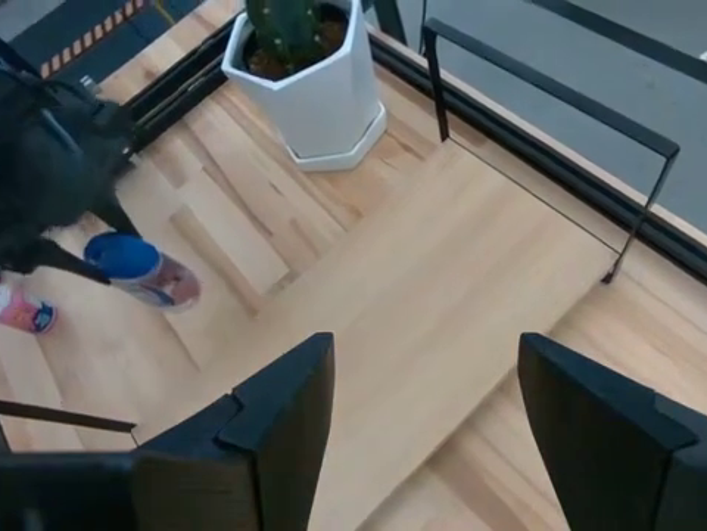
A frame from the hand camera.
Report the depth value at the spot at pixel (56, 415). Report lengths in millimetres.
366
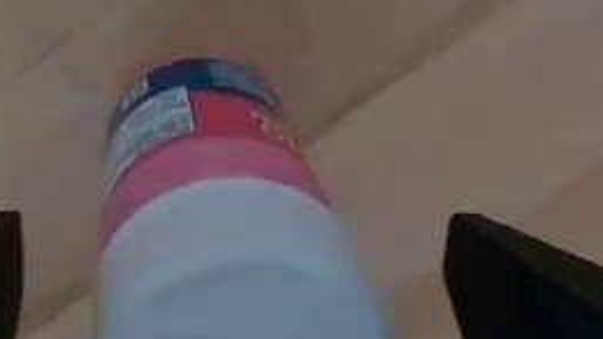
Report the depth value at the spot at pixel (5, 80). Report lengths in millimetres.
152
